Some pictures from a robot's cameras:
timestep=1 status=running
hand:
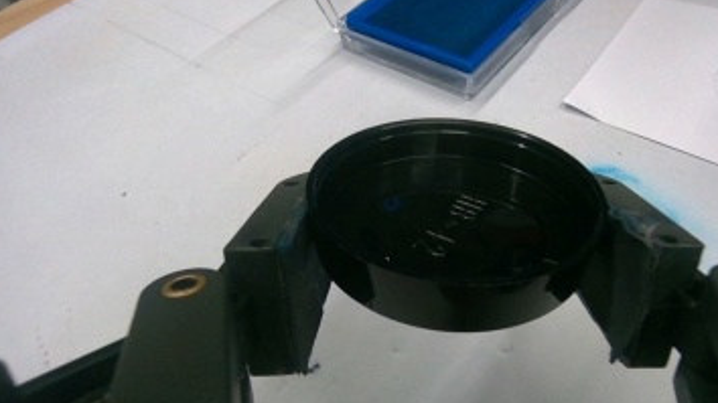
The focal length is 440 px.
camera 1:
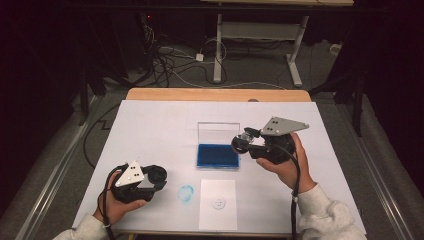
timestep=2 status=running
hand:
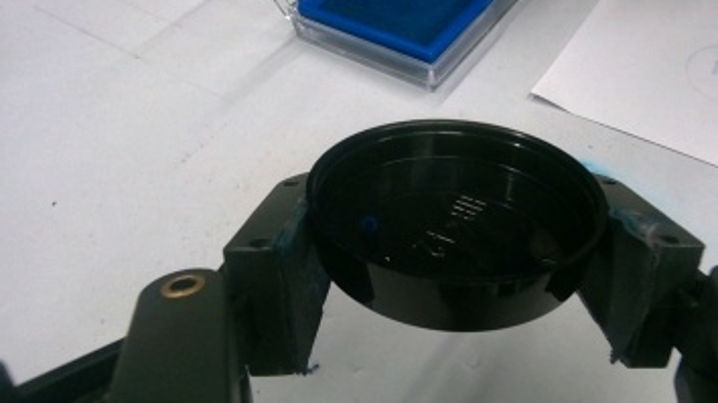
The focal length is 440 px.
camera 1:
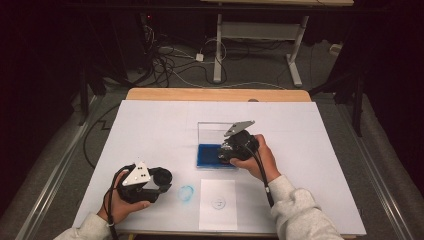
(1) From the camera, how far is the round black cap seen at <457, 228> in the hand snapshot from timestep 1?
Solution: ~3.8 in
